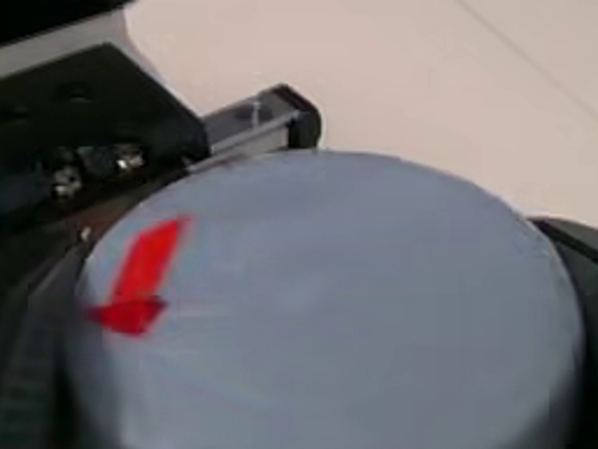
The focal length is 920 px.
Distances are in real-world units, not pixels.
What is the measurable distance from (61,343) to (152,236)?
0.058ft

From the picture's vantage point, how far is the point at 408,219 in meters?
0.089

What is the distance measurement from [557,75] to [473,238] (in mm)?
383

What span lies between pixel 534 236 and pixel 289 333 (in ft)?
0.092

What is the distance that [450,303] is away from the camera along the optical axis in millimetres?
80

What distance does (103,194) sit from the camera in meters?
0.126

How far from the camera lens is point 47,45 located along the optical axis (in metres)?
0.132

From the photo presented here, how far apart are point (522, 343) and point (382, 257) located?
1.5 cm

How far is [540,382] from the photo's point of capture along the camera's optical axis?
0.074 m

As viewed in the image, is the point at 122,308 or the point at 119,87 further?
the point at 119,87

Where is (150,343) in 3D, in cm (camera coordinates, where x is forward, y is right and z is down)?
(7.9, -1.3, 1.0)

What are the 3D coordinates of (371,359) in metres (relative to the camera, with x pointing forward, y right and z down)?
(0.076, 0.006, 0.011)

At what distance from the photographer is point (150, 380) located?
77mm

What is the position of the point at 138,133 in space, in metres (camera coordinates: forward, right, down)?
(0.130, -0.023, -0.013)

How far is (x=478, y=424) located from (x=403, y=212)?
2.5 centimetres

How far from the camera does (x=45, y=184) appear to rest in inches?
4.77

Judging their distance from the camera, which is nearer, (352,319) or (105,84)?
(352,319)

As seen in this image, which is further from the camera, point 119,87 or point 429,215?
point 119,87

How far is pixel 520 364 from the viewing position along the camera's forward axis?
0.075m

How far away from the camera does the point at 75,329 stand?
0.270 feet
